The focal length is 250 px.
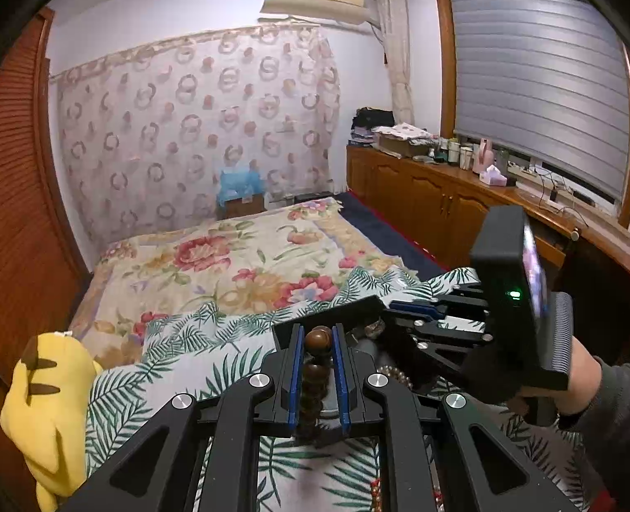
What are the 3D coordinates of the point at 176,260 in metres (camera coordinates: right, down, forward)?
(-0.607, 0.013, 0.993)

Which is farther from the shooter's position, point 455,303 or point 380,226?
point 380,226

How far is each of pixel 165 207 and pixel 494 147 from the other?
97.00 inches

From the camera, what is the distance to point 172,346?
0.55 metres

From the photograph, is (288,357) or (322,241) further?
(322,241)

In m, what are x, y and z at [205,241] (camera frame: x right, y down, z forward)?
(-0.512, -0.070, 1.111)

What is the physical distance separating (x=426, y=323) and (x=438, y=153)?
5.867 feet

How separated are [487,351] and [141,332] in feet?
2.75

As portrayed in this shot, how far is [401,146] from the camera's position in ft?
5.18

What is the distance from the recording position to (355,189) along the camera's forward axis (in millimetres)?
2236

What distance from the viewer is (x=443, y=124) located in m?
1.58

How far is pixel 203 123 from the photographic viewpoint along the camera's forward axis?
1573mm

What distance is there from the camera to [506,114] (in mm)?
1119

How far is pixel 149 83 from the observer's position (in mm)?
1211

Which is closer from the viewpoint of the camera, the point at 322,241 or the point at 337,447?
the point at 337,447

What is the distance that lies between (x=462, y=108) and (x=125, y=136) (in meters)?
2.48

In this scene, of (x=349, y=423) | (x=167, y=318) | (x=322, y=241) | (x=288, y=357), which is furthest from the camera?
(x=322, y=241)

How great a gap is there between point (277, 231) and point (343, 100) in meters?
1.49

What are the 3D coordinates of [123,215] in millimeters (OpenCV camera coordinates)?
(-1513, -341, 1564)

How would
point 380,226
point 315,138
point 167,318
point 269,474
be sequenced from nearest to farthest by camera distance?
point 269,474 < point 167,318 < point 380,226 < point 315,138

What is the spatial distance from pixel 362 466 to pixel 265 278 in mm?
739

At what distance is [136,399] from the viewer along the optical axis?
21.4 centimetres

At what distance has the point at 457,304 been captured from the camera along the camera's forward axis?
0.662ft
